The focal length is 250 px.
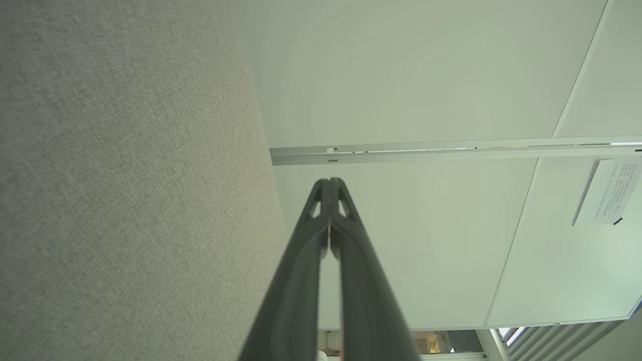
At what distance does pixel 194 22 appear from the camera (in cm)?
24.6

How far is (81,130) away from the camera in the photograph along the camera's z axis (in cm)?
13.8

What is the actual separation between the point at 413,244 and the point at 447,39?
836mm

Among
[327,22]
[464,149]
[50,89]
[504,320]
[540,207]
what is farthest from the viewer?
[504,320]

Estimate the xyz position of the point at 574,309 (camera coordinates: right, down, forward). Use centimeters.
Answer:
(149.7, 81.6, 136.0)

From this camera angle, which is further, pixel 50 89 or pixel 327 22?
pixel 327 22

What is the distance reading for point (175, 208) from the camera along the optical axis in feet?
0.703

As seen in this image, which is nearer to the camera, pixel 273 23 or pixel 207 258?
pixel 207 258

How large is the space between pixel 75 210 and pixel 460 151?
0.978 meters

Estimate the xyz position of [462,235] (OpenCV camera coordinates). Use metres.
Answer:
(0.631, 0.286, 1.086)

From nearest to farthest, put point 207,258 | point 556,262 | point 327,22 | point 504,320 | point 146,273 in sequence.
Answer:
1. point 146,273
2. point 207,258
3. point 327,22
4. point 556,262
5. point 504,320

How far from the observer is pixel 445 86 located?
0.742 m

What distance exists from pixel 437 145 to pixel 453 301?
0.984 metres

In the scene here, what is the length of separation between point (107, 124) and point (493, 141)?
1011 millimetres

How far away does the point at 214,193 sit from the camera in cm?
27.5

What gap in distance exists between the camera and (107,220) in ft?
0.509

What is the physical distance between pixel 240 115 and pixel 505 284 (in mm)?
1566

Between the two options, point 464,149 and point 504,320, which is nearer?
point 464,149

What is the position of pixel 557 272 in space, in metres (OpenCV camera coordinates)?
(1.218, 0.521, 1.209)

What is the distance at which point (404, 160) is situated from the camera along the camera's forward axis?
894mm

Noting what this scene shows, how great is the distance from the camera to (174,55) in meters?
0.215

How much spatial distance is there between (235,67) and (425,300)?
146.9 centimetres

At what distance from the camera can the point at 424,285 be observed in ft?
4.133
